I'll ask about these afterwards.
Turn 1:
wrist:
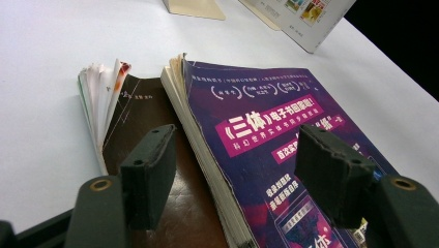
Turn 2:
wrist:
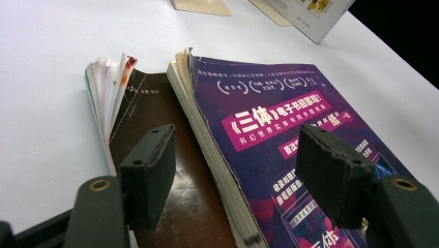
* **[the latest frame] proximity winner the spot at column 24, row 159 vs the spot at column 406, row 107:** spot at column 24, row 159
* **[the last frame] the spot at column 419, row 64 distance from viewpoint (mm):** 695
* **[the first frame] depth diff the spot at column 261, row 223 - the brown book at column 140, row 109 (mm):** -37
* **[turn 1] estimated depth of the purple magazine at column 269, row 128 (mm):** 174
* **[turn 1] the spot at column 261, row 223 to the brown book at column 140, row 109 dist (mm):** 108
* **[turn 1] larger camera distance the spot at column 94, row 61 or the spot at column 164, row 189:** spot at column 94, row 61
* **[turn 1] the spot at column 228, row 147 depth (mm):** 144
